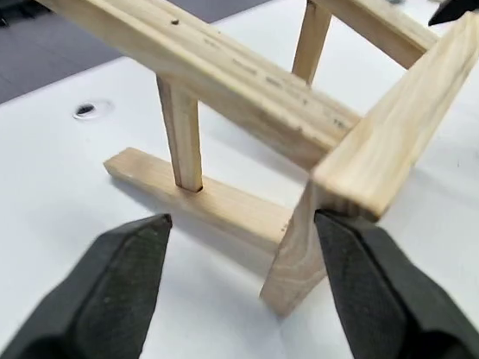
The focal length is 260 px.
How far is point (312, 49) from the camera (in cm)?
27.2
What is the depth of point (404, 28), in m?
0.217
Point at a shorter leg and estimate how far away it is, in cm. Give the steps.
Pixel: (316, 17)
Opposite edges: (298, 39), (323, 44)
Apparent span = √((323 − 298)² + (44 − 39)²) = 25 px
True span ≈ 2.6 cm
Distance = focal length × true span / apparent span = 260 × 2.6 / 25 = 27.0 cm
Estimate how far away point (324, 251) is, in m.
0.088
